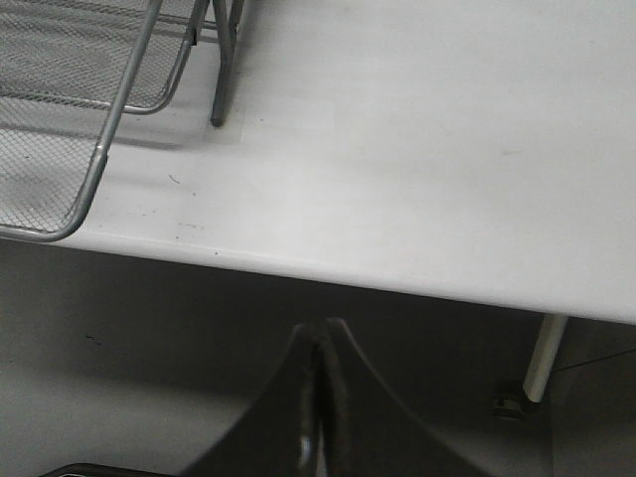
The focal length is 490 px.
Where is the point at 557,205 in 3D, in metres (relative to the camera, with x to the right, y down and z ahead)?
(0.189, -0.017, 0.384)

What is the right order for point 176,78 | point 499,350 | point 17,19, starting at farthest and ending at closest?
point 499,350 → point 17,19 → point 176,78

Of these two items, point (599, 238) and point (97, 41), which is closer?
point (599, 238)

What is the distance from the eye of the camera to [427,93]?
1.386 ft

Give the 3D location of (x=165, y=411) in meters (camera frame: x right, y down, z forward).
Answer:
(-0.317, 0.392, 1.046)

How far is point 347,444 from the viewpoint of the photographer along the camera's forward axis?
66 millimetres

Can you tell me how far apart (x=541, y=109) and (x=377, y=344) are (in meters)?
0.765

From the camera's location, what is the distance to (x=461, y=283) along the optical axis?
1.172 ft

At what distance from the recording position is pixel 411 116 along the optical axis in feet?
1.355

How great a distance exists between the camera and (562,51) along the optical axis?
1.461 feet

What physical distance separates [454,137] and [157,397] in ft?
2.975

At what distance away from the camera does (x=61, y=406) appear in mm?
1049

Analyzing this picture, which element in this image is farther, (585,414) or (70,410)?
(70,410)

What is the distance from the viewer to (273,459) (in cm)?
6.3

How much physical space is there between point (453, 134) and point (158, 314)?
0.902m

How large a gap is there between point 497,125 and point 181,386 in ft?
2.947

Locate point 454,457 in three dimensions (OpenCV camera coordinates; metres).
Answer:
(0.017, 0.029, 0.062)

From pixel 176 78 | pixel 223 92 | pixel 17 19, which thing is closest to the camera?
pixel 176 78

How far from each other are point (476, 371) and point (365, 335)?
0.251 metres

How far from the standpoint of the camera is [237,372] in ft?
3.532

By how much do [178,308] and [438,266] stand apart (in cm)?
88.2

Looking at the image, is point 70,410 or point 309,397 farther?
point 70,410

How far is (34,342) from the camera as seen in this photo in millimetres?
1102
